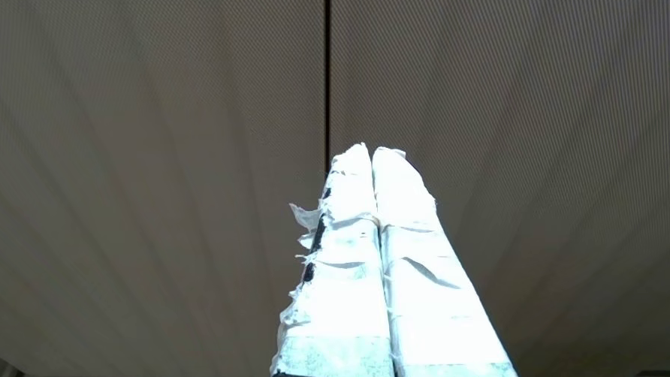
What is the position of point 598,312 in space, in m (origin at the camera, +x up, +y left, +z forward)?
(-0.127, -0.269, 0.500)

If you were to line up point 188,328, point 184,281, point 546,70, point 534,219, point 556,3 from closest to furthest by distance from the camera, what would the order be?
point 556,3 → point 546,70 → point 534,219 → point 184,281 → point 188,328

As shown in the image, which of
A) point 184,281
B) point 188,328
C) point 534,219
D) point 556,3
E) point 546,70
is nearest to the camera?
point 556,3

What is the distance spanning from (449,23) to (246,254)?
9.95 inches

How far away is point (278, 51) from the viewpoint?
24.9cm

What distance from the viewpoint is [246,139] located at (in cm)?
30.0

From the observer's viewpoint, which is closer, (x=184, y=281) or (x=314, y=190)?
(x=314, y=190)

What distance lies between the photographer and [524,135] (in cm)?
29.6

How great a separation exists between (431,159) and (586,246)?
0.179 metres

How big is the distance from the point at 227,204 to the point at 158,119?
0.286 feet

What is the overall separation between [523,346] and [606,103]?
1.273 feet

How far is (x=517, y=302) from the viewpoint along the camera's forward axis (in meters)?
0.478

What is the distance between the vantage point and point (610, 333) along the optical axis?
54.9 cm

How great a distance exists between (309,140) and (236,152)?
47mm

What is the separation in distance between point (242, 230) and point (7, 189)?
0.168 m

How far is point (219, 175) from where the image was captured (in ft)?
1.075

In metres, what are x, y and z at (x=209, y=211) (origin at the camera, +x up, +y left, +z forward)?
(-0.017, 0.092, 0.359)

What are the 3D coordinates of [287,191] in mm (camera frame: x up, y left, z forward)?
(-3, 33, 340)

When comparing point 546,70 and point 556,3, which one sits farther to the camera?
point 546,70

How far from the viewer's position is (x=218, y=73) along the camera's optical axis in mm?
261

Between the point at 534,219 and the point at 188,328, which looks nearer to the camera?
the point at 534,219

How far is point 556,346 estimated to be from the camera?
22.78 inches

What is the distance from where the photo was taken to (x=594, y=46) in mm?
247
